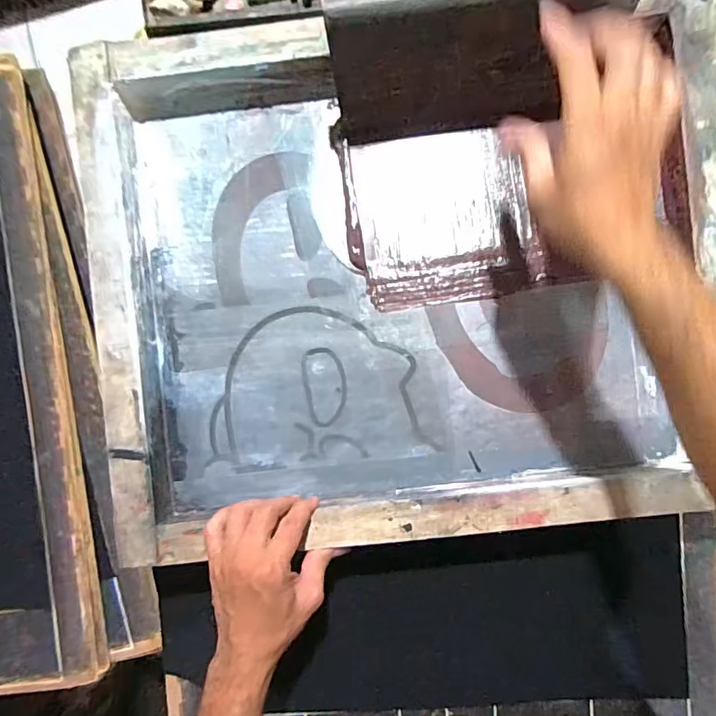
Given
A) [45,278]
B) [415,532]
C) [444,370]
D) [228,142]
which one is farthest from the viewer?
[45,278]

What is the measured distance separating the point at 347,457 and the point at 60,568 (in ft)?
1.484

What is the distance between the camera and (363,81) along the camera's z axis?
1.580ft

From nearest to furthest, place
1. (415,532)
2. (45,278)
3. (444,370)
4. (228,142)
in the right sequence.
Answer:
(415,532) < (444,370) < (228,142) < (45,278)

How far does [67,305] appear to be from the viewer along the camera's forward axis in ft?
2.336

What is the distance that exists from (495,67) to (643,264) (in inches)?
9.70

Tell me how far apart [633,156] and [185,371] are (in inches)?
16.33

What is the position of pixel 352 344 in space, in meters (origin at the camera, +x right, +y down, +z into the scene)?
(-0.004, -0.007, 0.505)

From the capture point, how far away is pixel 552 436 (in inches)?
18.90

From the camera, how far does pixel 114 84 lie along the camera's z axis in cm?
52.1

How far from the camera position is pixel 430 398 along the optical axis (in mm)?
489

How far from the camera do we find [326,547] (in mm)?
450

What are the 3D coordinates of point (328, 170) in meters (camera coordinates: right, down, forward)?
(-0.026, -0.173, 0.530)

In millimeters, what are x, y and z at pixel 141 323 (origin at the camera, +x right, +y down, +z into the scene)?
(-200, -25, 497)

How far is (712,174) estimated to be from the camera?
460 mm

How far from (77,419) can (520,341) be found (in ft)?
1.874

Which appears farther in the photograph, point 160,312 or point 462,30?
point 160,312

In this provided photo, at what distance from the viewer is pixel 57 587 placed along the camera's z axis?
65.6 cm

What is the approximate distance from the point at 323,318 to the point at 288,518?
0.195 metres

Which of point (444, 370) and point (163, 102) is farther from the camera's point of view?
point (163, 102)

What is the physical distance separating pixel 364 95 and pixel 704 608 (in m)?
0.595

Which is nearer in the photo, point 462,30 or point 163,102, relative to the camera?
point 462,30

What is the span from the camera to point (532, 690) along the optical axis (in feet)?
1.577
